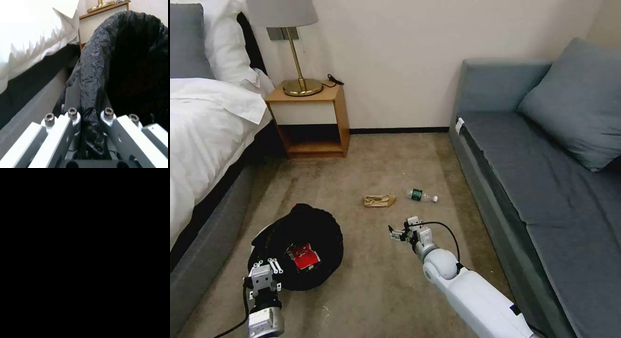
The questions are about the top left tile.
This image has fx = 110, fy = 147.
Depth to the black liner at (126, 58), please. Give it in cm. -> 18.9 cm
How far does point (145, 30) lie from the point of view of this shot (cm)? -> 17.3 cm
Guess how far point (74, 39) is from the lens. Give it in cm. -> 93.9 cm
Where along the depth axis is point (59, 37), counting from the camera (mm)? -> 678 mm
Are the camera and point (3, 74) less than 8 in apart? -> no
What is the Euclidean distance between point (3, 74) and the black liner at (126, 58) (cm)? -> 35.2 cm
